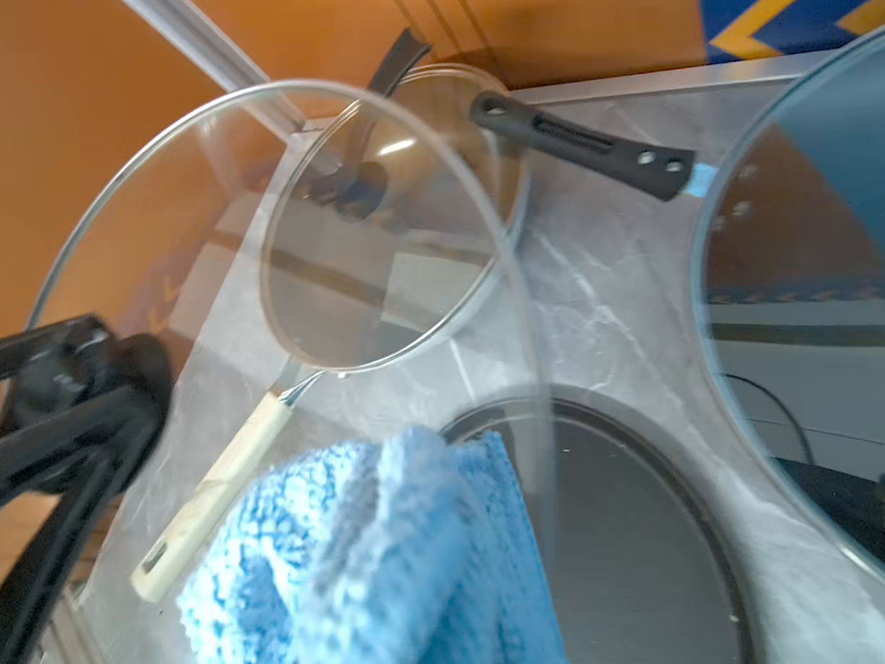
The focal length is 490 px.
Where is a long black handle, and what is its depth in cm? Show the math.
Position in the image: (654, 168)
Edge pixels: (470, 114), (688, 179)
Size in pixels = sqrt((688 - 470)^2 + (179 - 114)^2) = 227 px
Actual size ≈ 16.3 cm
Depth = focal length * actual size / size in pixels = 490 * 16.3 / 227 = 35.2 cm
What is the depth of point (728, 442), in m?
0.315
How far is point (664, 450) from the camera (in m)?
0.334
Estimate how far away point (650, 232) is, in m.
0.401
